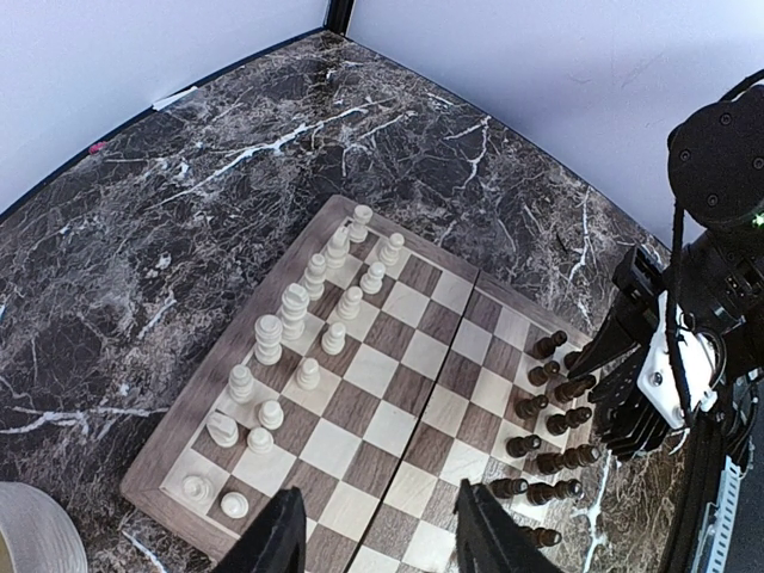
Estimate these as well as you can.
Distance from the fingertips to the wooden chessboard at (410, 414): 17.9 cm.
The range from the camera to the dark pawn at (518, 447) is 26.2 cm.
To grasp the dark pawn at (518, 447), the jaws have to slide right.
